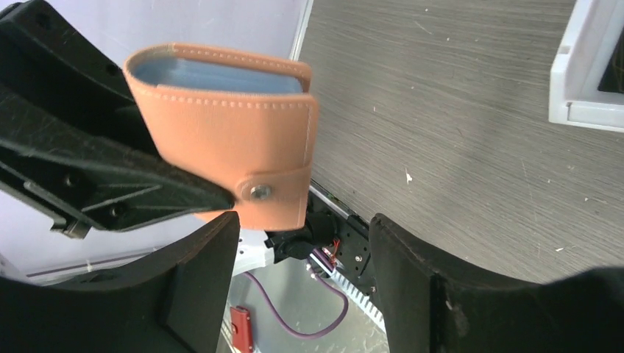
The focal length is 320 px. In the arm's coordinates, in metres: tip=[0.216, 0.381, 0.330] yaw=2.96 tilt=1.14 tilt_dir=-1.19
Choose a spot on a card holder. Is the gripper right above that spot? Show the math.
Card holder: at (228, 107)
Where the gripper would land: (517, 196)
Offset right in the image ≈ 0.014 m, after correcting for the viewing angle (in raw pixels, the point is left of the landing spot)
Offset up in the image ≈ 0.043 m
Image right, in the arm's axes = (cos(yaw), sin(yaw)) = (cos(2.96), sin(2.96)) = (-0.984, 0.181)
Image up, in the arm's axes = (-sin(yaw), cos(yaw)) = (-0.181, -0.984)
Move = offset right × image right + offset up × image up = 0.014 × (-0.984, 0.181) + 0.043 × (-0.181, -0.984) = (-0.022, -0.040) m
New position = tip + move = (0.216, 0.381) + (-0.022, -0.040) = (0.194, 0.341) m
Distance to move = √((-0.022)² + (-0.040)²) = 0.046 m
Lined up (within 0.02 m)? 0.046 ≥ 0.02, so no
